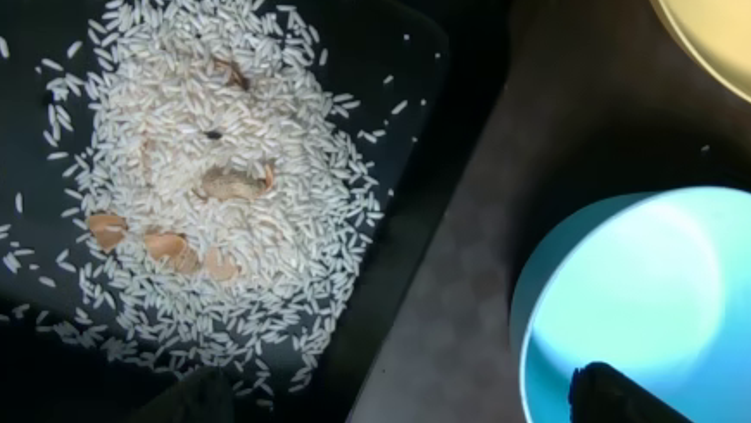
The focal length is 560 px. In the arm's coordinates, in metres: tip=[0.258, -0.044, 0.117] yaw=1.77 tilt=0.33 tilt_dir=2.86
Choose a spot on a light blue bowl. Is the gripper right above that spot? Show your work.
Light blue bowl: at (675, 287)
Where the gripper would land: (345, 230)
Error right in the image ≈ 0.139 m
Error up in the image ≈ -0.027 m
Image right, in the arm's axes = (cos(yaw), sin(yaw)) = (cos(1.77), sin(1.77)) = (-0.198, 0.980)
Image up, in the arm's axes = (-sin(yaw), cos(yaw)) = (-0.980, -0.198)
Move = error right · image right + error up · image up = 0.139 · (-0.198, 0.980) + (-0.027) · (-0.980, -0.198) = (-0.001, 0.142) m
New position = tip + move = (0.258, -0.044) + (-0.001, 0.142) = (0.257, 0.098) m
Length of the move = √((-0.001)² + 0.142²) = 0.142 m
Lined up (within 0.02 m)? 0.142 ≥ 0.02, so no
